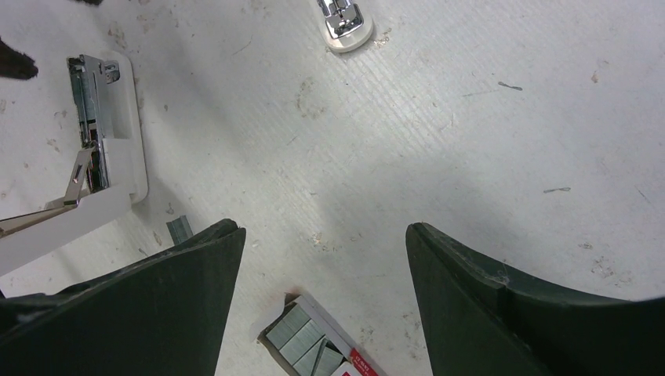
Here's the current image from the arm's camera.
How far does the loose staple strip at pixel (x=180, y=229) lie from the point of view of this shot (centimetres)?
Approx. 23.6 centimetres
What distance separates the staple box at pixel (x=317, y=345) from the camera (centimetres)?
Approx. 20.8 centimetres
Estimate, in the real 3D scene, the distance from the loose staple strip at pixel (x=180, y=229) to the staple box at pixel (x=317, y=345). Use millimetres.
Approx. 121 millimetres
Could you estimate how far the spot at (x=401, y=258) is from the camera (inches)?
Approx. 7.9 inches
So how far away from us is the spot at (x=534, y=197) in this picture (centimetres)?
Approx. 18.2 centimetres
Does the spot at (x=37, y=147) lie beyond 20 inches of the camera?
No
